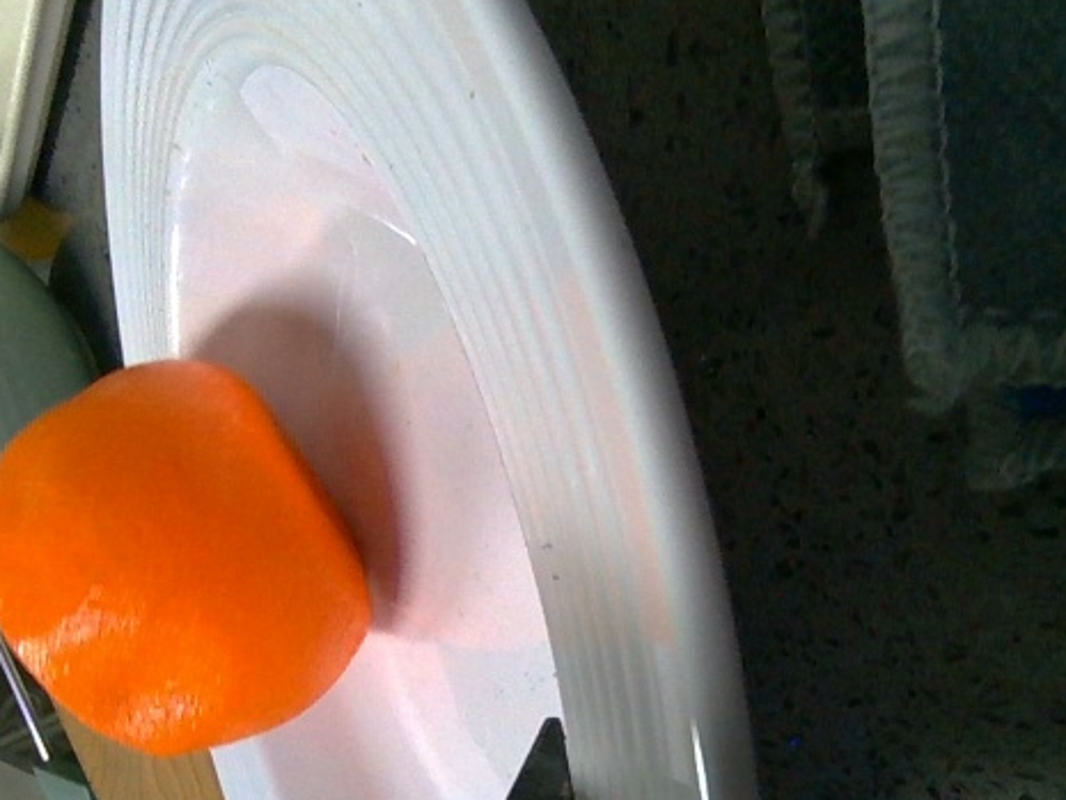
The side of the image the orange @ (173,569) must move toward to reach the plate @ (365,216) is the right.
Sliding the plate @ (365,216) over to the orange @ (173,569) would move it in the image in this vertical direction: down.
